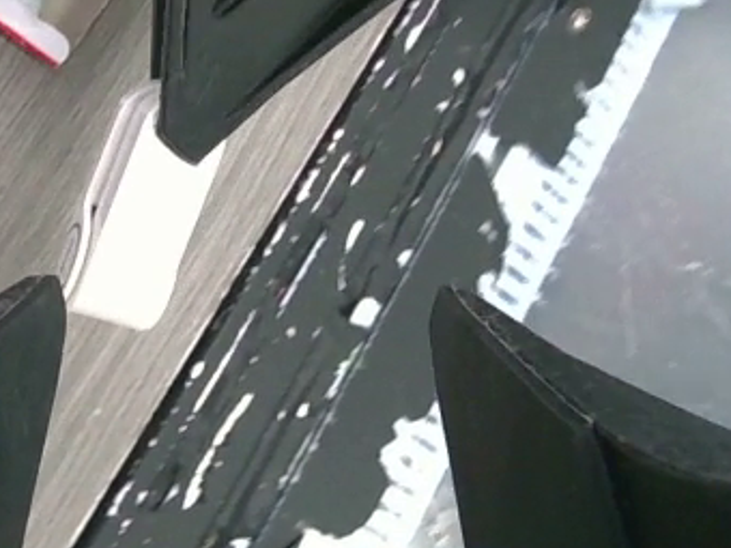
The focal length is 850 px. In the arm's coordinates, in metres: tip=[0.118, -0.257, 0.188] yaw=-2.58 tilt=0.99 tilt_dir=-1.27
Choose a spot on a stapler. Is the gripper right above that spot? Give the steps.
Stapler: at (142, 198)
Going straight down, the gripper lands at: (141, 281)
Offset right in the picture ≈ -0.001 m
Offset up in the picture ≈ 0.021 m
Picture right, in the arm's axes = (cos(yaw), sin(yaw)) = (cos(-2.58), sin(-2.58)) = (-0.846, -0.533)
Picture up, in the arm's axes = (-sin(yaw), cos(yaw)) = (0.533, -0.846)
Move = offset right * picture right + offset up * picture up = -0.001 * (-0.846, -0.533) + 0.021 * (0.533, -0.846) = (0.012, -0.017) m
Target = tip + move = (0.118, -0.257) + (0.012, -0.017) = (0.130, -0.274) m
Length of the move = sqrt(0.012^2 + (-0.017)^2) = 0.021 m
Lined up (within 0.02 m)? 0.021 >= 0.02, so no
